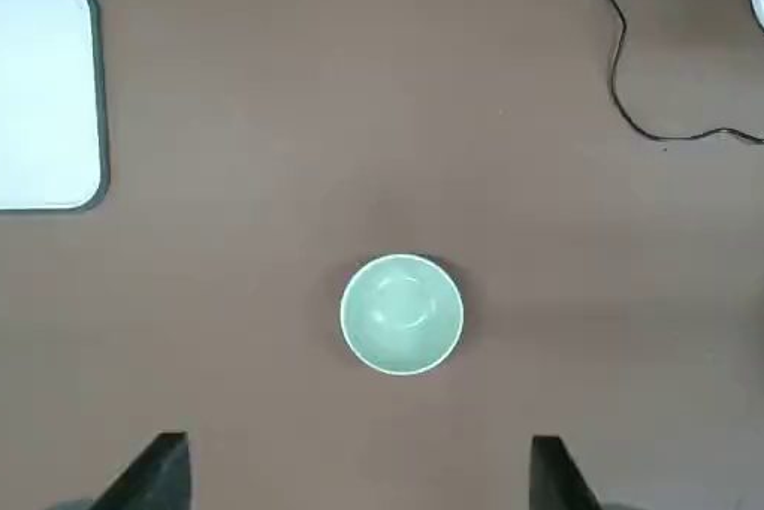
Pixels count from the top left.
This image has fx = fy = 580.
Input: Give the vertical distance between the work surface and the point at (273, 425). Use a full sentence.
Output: The point at (273, 425) is 0.0 cm above the work surface.
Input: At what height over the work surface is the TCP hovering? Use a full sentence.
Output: To bring its tips level with the work surface, the hand must descend 46.5 cm.
